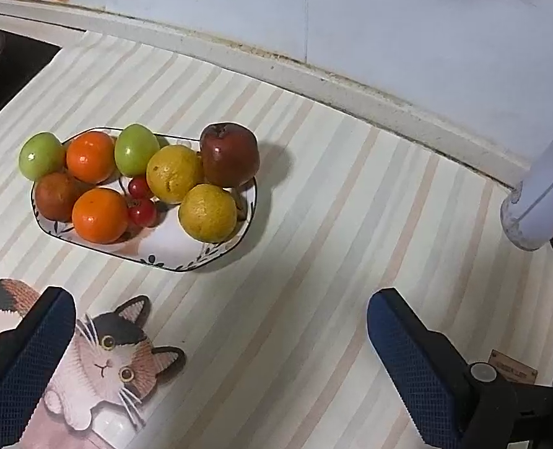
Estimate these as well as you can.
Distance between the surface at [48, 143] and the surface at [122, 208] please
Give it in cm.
Roughly 13.0 cm.
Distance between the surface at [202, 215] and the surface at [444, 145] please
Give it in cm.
Roughly 31.2 cm.
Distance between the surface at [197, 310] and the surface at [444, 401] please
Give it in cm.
Roughly 32.6 cm.
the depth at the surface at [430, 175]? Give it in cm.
Roughly 44.9 cm.
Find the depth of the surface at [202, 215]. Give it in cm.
Roughly 35.8 cm.
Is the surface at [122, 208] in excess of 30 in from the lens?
No.
